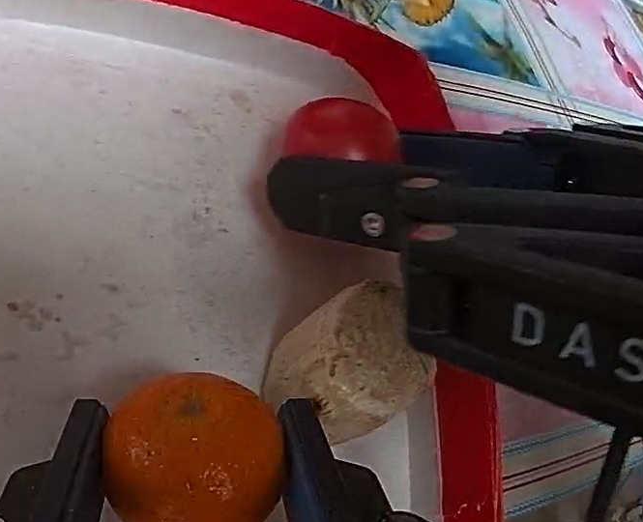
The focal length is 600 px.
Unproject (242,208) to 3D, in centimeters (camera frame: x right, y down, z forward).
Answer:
(-2.2, -1.4, 16.1)

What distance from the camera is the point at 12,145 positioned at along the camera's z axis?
134 mm

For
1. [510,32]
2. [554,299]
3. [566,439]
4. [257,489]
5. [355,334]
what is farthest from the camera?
[510,32]

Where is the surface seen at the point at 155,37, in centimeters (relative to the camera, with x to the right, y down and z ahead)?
(-4.8, -6.8, 16.5)

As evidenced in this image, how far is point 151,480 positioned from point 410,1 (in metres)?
0.229

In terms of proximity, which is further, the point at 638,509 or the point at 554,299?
the point at 638,509

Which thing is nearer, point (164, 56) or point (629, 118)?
point (164, 56)

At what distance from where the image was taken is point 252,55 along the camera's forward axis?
0.179 m

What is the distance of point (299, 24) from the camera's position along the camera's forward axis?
0.171 metres

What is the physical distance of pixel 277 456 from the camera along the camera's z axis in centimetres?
10.4

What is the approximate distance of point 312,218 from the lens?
0.137 metres

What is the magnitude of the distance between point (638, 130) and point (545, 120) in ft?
0.369

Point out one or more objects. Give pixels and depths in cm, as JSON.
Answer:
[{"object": "beige block", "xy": [352, 359], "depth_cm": 13.0}]

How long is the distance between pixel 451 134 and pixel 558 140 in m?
0.029

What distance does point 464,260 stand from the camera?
0.074 m

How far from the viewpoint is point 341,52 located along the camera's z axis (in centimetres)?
18.3

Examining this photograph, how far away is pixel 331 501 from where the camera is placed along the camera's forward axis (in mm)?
86

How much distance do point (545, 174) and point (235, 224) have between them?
82mm
